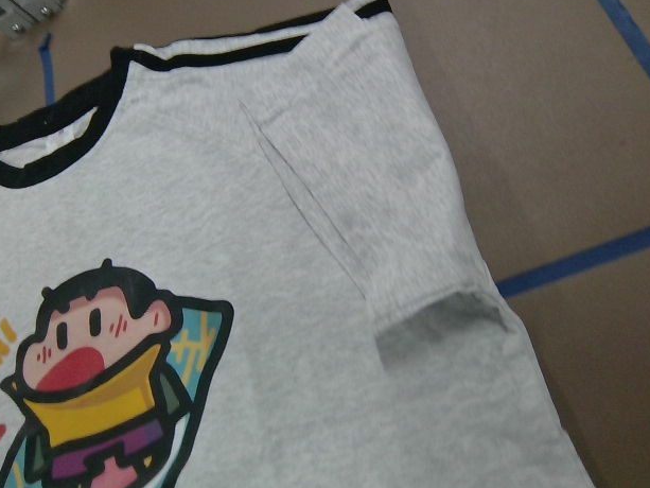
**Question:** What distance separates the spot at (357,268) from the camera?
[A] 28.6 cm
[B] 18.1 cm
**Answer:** [A] 28.6 cm

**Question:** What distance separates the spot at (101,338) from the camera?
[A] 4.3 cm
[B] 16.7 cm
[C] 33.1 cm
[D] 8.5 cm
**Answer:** [C] 33.1 cm

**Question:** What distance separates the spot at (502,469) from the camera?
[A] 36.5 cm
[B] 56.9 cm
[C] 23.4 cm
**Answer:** [C] 23.4 cm

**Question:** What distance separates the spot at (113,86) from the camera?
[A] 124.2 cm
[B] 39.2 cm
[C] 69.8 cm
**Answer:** [B] 39.2 cm

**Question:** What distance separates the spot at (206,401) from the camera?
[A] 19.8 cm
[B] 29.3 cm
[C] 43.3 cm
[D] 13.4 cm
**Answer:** [B] 29.3 cm

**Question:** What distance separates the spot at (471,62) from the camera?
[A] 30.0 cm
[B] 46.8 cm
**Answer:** [A] 30.0 cm

